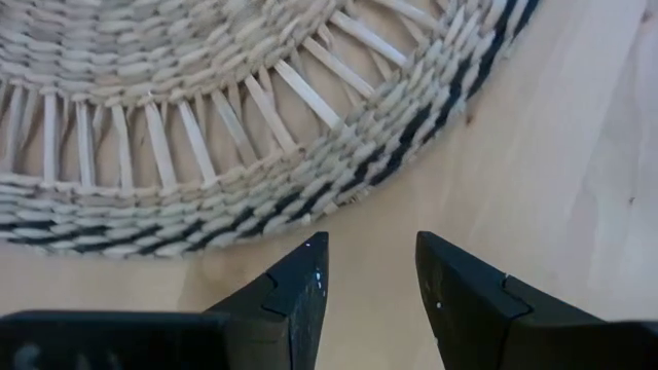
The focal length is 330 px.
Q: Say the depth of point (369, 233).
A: Point (369, 233) has a depth from the camera of 13.2 centimeters.
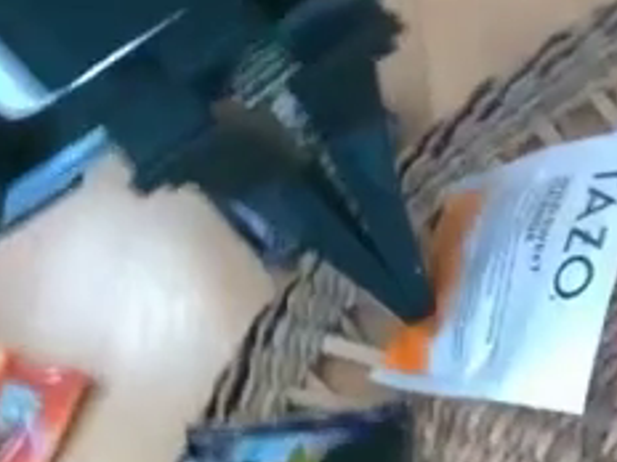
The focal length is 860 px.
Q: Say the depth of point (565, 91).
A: Point (565, 91) has a depth from the camera of 24.4 centimeters.
